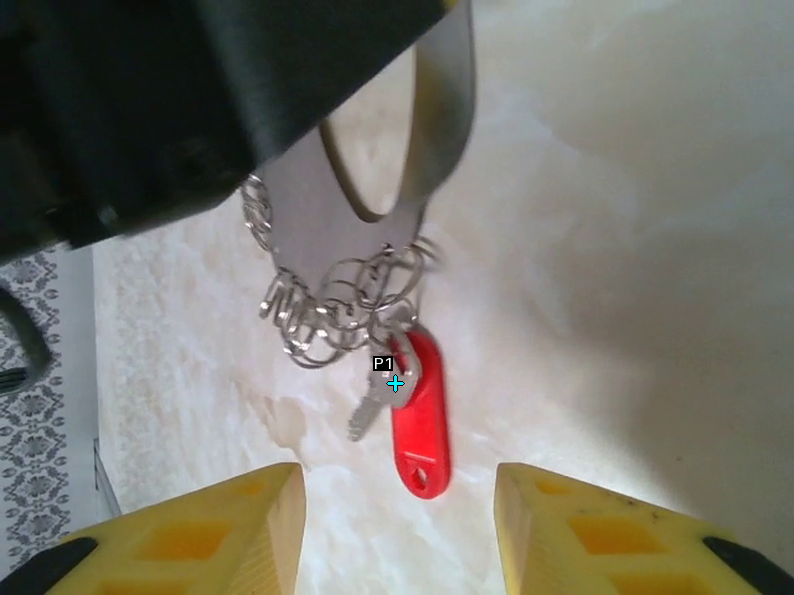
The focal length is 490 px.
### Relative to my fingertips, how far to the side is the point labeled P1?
0.1 cm left

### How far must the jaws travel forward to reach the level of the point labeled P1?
5.5 cm

